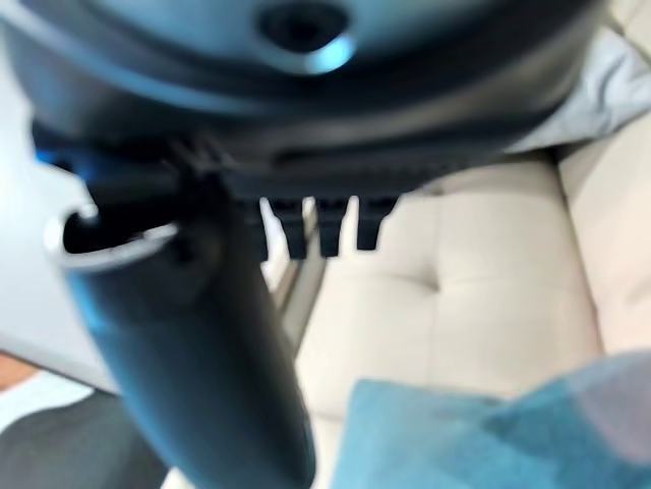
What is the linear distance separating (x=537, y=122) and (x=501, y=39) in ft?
0.073

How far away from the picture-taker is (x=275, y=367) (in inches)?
2.84

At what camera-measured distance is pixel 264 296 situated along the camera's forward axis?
71 mm

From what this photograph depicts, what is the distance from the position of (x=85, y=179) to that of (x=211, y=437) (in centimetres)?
5.6

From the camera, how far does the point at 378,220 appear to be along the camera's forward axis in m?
0.129

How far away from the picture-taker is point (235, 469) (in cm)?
7.1

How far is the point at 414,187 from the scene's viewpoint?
2.89 inches

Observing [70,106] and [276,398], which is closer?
[70,106]

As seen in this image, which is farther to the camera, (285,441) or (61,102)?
(285,441)

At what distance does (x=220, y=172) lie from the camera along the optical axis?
0.194ft

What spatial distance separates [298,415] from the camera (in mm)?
80

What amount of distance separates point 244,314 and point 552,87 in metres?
0.069

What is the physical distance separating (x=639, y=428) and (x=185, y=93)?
20.7 centimetres

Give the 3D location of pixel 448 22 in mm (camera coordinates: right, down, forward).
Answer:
(17, -31, 42)

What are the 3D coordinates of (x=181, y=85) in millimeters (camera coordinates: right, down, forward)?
(-21, -25, 45)

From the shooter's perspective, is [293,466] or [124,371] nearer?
[124,371]

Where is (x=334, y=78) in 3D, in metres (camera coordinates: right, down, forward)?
(0.001, -0.026, 0.046)

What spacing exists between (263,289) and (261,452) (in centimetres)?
3.9

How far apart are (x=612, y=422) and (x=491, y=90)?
0.573 ft

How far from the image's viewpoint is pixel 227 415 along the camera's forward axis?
6.5cm

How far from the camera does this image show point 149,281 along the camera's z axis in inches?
2.03
